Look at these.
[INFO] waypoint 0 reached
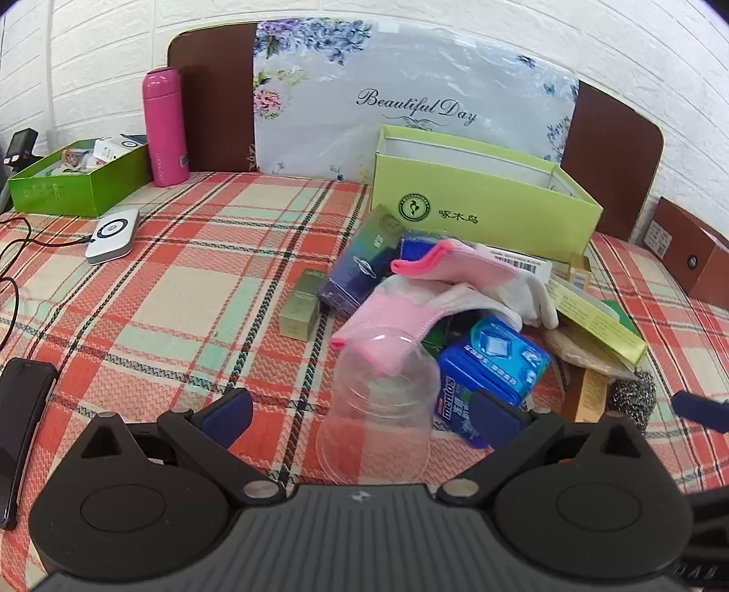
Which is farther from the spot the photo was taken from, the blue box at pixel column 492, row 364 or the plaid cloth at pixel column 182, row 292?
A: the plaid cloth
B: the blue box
A
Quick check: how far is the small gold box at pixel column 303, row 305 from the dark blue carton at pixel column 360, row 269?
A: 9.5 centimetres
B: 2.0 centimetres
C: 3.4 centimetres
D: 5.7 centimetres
D
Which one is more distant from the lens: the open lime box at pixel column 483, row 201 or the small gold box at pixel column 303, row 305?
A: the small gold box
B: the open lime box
B
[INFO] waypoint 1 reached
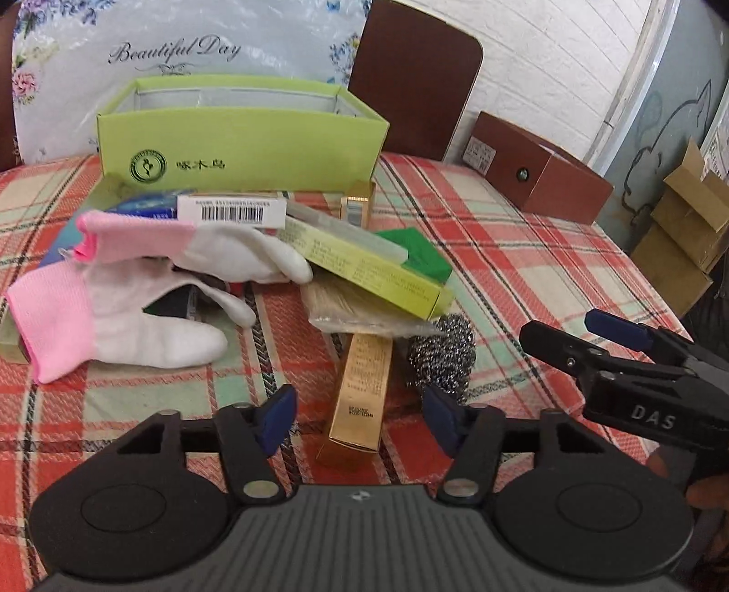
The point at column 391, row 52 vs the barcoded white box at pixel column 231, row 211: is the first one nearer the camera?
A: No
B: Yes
A
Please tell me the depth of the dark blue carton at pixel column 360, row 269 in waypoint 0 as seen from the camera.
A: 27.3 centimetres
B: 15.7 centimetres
A
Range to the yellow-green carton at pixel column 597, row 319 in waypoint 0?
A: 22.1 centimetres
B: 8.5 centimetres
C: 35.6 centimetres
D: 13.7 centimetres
A
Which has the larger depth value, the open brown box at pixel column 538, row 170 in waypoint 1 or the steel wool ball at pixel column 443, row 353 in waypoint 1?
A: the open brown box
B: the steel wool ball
A
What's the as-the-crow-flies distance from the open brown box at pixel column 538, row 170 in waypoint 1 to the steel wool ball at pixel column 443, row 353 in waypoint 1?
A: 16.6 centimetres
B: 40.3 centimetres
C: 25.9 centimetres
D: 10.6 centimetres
B
